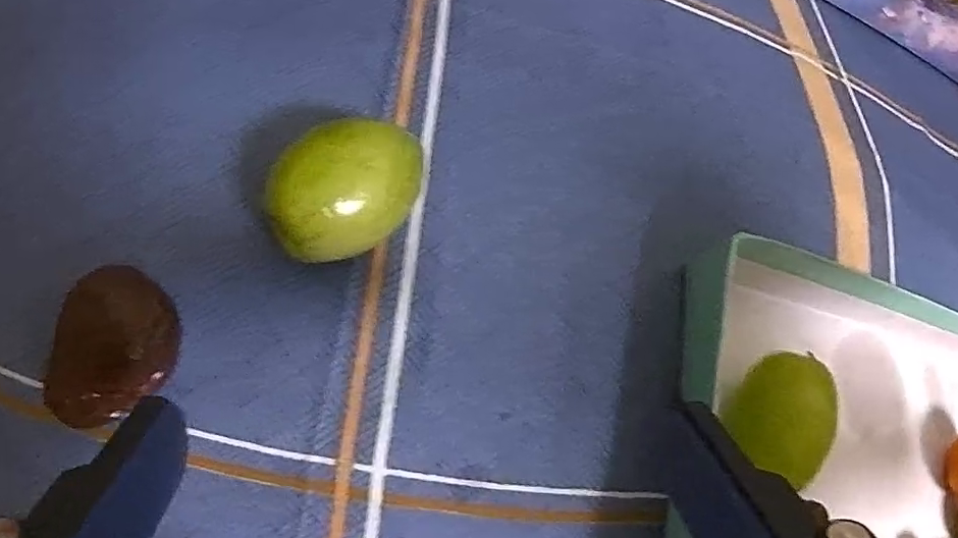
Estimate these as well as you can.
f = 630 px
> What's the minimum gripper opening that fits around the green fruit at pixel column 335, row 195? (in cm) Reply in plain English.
4.9cm wide.
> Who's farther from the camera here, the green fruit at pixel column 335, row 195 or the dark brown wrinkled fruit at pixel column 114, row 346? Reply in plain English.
the green fruit
